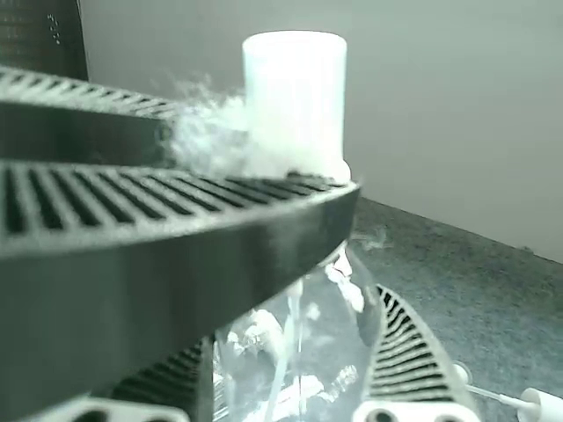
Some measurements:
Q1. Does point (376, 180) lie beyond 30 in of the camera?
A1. no

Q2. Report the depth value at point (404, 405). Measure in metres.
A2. Around 0.075 m.

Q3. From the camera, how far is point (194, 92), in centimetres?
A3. Looks like 58.4 cm.

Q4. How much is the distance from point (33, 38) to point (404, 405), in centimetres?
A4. Around 73.7 cm.

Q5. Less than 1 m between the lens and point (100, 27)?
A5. yes

